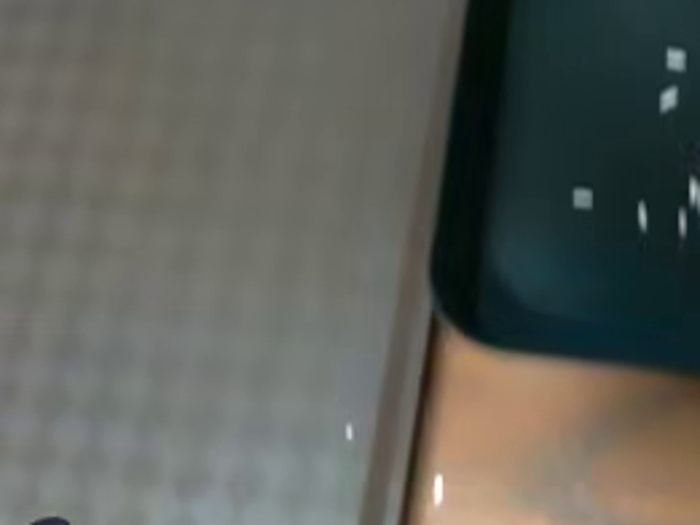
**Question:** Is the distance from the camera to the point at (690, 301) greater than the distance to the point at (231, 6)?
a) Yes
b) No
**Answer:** b

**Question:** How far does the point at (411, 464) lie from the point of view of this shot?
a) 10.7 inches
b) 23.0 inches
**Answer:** a

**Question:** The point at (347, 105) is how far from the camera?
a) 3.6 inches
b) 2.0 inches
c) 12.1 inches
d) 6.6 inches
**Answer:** c

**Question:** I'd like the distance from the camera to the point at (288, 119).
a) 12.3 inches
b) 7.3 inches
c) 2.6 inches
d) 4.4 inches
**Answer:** a

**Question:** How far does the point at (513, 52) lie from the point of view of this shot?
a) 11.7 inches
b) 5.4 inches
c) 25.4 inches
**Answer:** a

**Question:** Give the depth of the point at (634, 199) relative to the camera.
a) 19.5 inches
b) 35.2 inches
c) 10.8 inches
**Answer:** c

